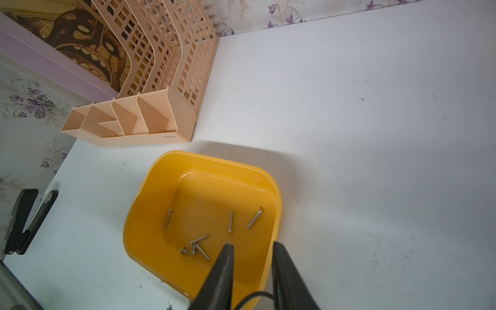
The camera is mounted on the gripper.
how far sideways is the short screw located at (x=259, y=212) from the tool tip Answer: Close to 1.5 cm right.
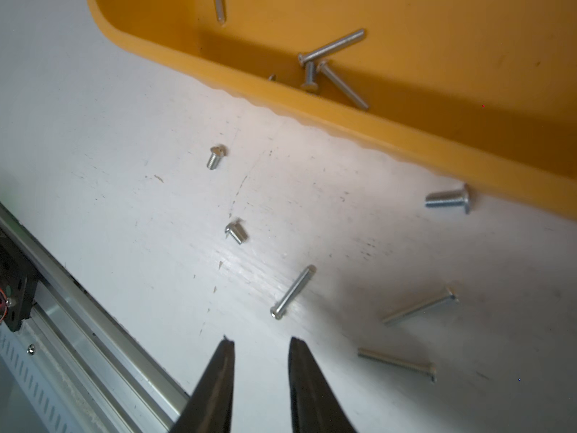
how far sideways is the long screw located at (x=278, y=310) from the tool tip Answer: Close to 1.2 cm right.
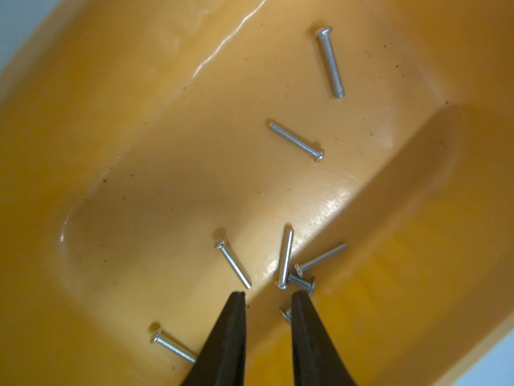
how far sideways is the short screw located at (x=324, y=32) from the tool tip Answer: Close to 2.7 cm right.
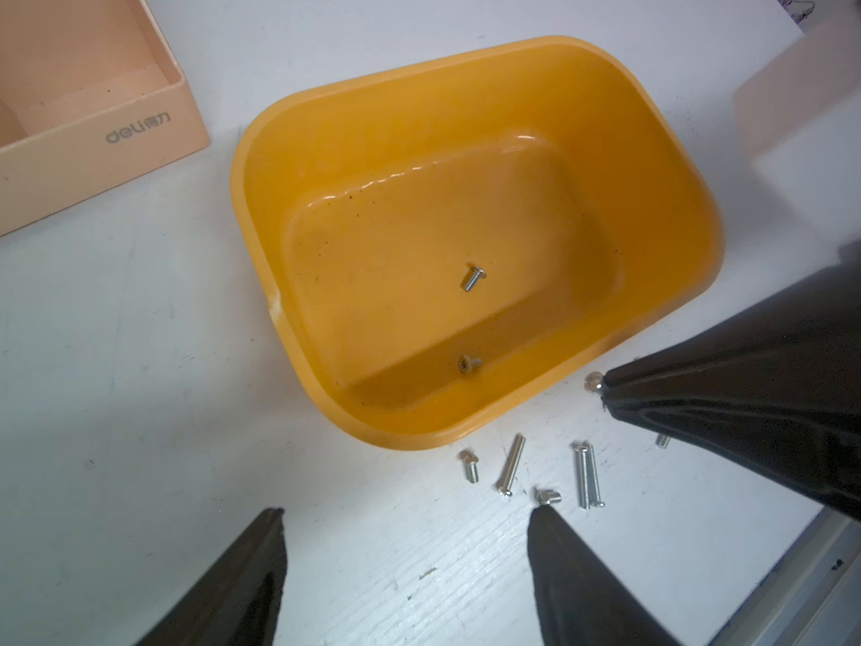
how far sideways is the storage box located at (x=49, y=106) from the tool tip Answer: Close to 20.4 cm left.
